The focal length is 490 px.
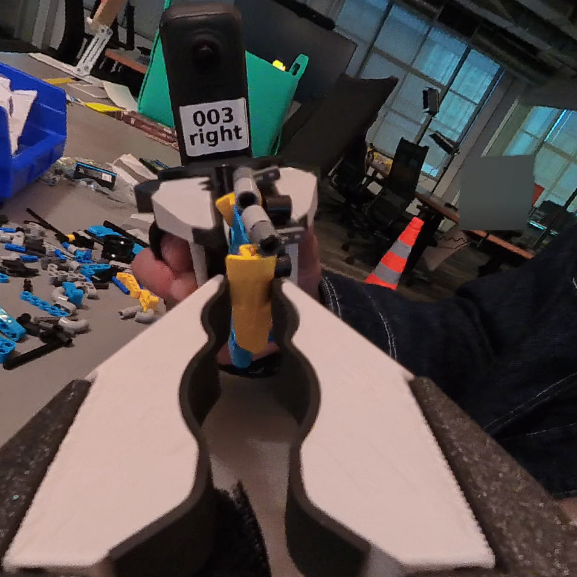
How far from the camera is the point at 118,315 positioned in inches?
15.37

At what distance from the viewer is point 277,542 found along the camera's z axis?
25.9 cm

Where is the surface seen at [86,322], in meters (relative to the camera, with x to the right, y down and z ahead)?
(-0.151, 0.028, 0.347)

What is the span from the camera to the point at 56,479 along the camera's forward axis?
69mm

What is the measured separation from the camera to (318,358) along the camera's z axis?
100mm

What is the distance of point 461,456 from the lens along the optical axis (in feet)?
0.26

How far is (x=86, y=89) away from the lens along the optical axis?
1.36 m

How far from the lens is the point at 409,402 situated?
8.9 cm

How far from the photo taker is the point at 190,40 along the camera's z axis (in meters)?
0.27

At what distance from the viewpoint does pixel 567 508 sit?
35.0cm
